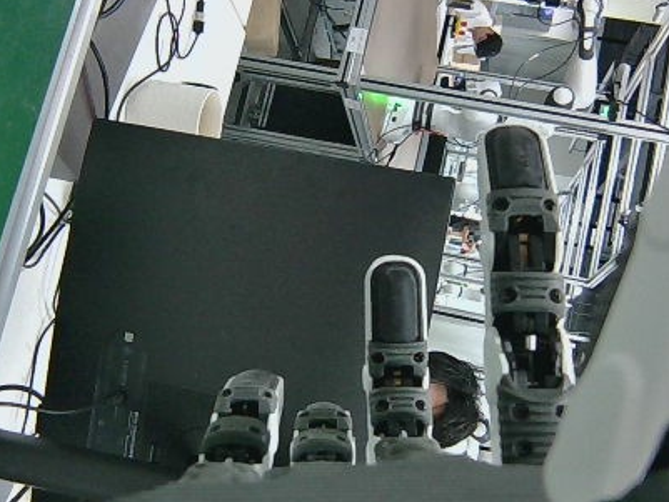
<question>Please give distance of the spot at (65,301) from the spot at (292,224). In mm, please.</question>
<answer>211 millimeters</answer>
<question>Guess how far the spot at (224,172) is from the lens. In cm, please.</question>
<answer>63.5 centimeters</answer>
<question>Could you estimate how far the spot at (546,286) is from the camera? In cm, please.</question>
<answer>18.4 centimeters</answer>
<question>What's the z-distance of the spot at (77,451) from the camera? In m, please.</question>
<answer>0.584 meters</answer>
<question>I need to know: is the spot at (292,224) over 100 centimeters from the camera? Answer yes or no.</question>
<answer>no</answer>
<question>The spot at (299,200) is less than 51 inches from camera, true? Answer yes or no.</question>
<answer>yes</answer>
